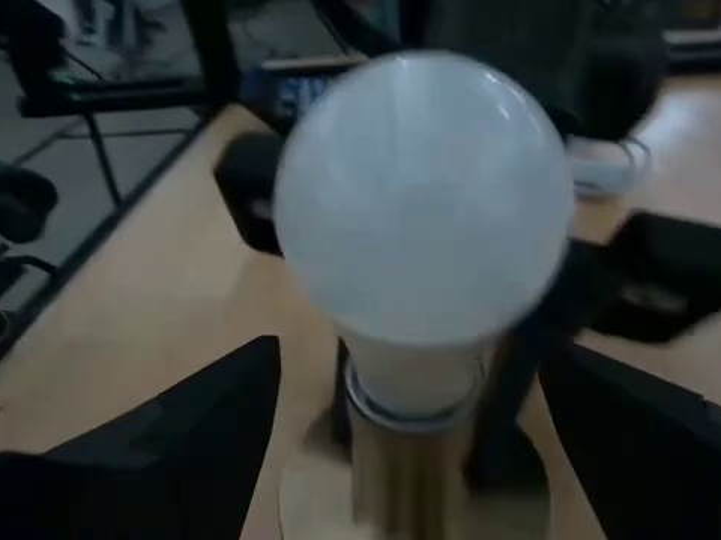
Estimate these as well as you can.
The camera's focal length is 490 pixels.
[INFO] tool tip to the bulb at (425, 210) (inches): 1.6
